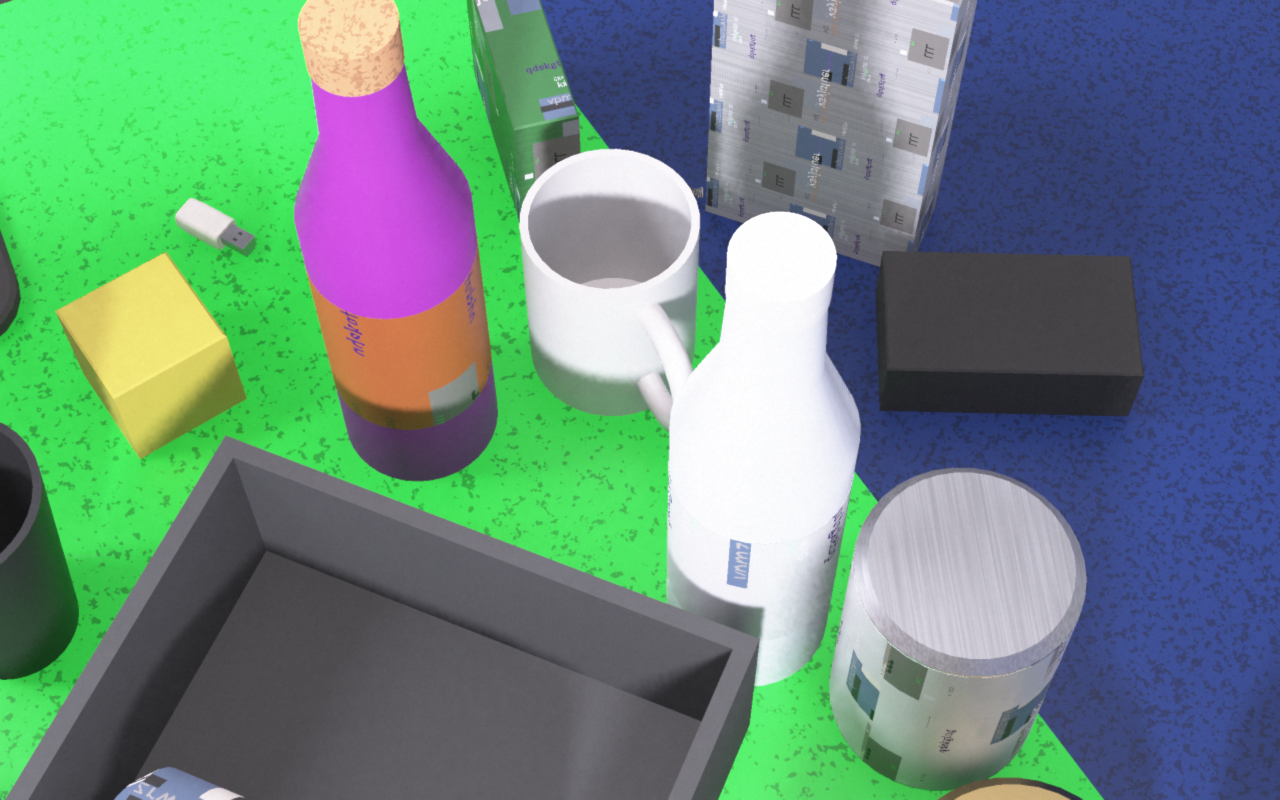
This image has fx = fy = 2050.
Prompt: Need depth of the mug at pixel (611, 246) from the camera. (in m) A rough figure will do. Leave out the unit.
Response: 0.81

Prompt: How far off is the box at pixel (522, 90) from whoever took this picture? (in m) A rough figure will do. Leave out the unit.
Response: 0.80

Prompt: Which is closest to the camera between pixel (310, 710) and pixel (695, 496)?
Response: pixel (695, 496)

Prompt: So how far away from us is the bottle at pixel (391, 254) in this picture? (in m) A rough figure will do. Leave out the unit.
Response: 0.67

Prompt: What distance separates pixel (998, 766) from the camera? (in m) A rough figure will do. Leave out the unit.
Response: 0.72

